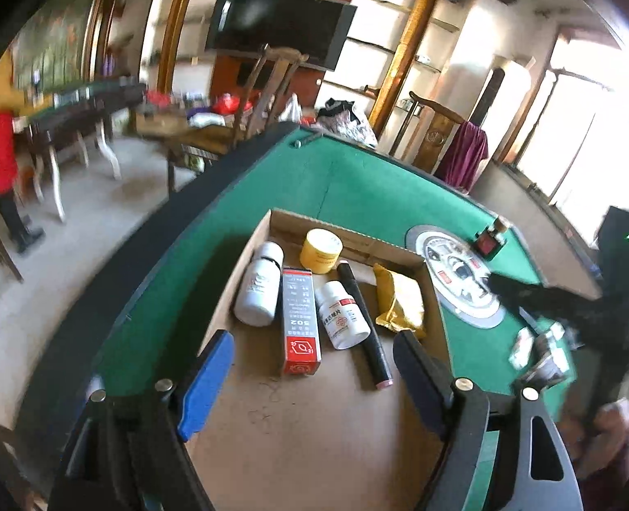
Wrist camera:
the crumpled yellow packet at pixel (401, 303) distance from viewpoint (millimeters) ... 239
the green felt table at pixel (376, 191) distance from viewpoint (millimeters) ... 488
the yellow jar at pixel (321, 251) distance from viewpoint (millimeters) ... 255
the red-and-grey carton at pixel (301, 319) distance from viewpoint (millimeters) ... 192
